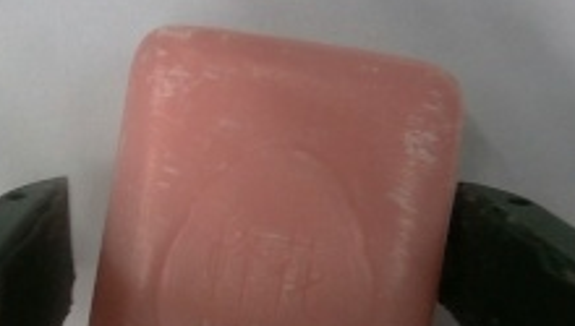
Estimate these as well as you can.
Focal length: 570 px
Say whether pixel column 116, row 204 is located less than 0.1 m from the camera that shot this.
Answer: yes
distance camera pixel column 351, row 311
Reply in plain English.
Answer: Maybe 0.085 m.
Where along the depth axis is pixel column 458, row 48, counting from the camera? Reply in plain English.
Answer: Close to 0.122 m.
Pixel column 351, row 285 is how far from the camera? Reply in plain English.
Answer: Maybe 0.085 m.
